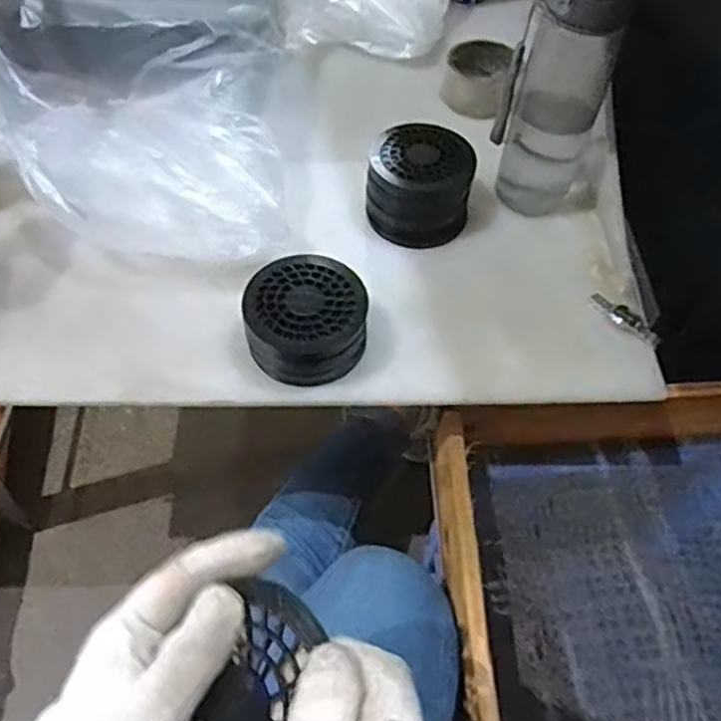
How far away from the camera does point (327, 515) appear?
0.726 metres

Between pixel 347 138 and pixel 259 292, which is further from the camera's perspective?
pixel 347 138

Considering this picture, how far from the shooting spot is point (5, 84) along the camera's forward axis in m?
0.663

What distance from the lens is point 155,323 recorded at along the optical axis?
564mm

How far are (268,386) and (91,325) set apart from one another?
0.161m

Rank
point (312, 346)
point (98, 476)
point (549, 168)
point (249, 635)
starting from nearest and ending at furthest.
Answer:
point (249, 635)
point (312, 346)
point (549, 168)
point (98, 476)

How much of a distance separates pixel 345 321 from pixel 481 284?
169mm

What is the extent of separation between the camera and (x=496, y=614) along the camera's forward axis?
83.2 cm

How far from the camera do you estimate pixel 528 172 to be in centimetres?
65.2

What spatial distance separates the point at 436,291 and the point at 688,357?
0.314 m

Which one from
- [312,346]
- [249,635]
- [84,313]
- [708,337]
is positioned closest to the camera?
[249,635]

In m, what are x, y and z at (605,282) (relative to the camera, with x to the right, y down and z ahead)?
(0.225, -0.072, 0.621)

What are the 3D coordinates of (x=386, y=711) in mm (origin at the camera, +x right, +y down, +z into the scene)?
(9, 127, 248)

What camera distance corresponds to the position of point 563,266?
25.02 inches

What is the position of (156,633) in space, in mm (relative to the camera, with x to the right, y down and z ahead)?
(-86, 115, 285)

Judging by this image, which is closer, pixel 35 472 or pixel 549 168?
pixel 549 168

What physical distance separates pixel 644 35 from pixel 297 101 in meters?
0.462

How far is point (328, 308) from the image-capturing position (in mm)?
527

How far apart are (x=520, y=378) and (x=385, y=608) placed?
213mm

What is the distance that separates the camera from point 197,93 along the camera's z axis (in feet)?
2.132

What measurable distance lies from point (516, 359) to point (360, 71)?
41.9 centimetres

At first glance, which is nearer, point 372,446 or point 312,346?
point 312,346

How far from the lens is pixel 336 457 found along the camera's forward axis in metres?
0.809
